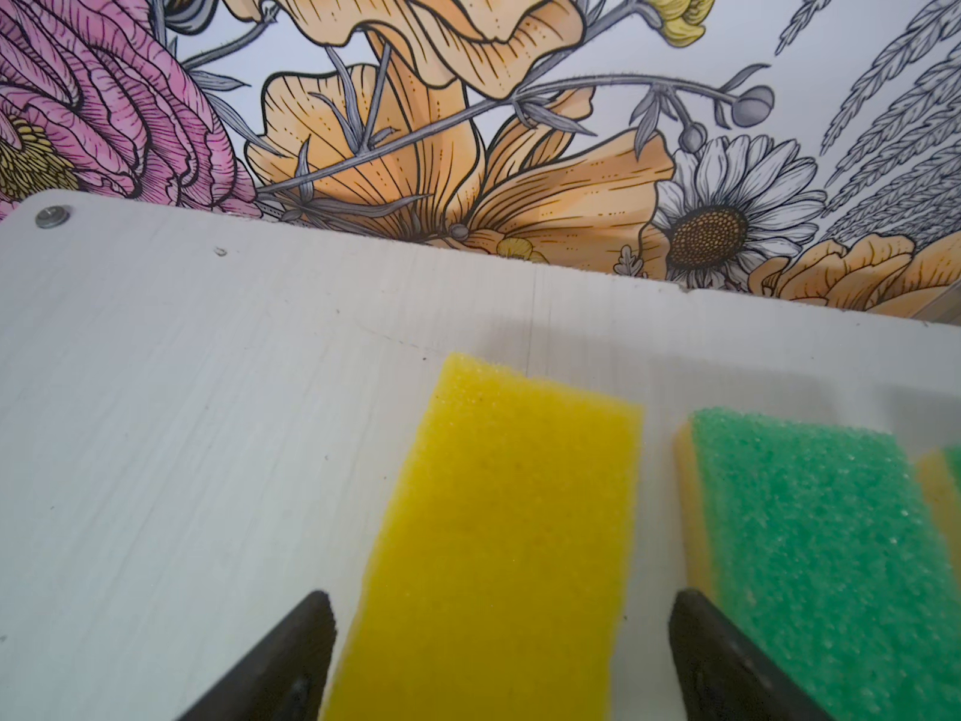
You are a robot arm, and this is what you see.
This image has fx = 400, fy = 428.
The green sponge at pixel column 815, row 554 lies roughly 8.7 centimetres from the fingertips.
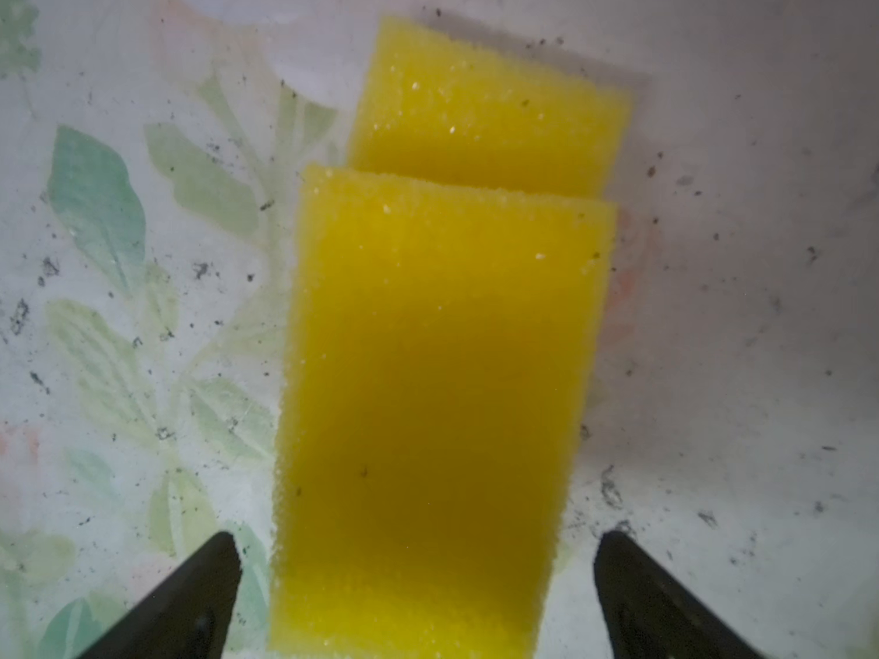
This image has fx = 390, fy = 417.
The yellow rectangular foam sponge at pixel column 449, row 284 lies roughly 6.0 centimetres from the fingertips.
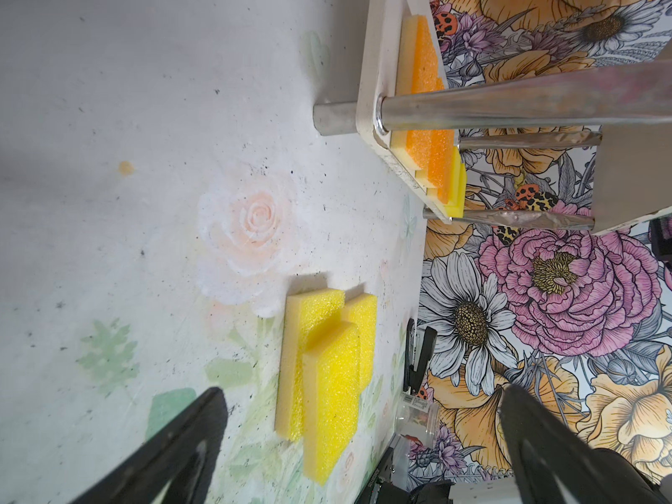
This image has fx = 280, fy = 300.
The yellow sponge at pixel column 313, row 308 lies roughly 16.2 centimetres from the fingertips.
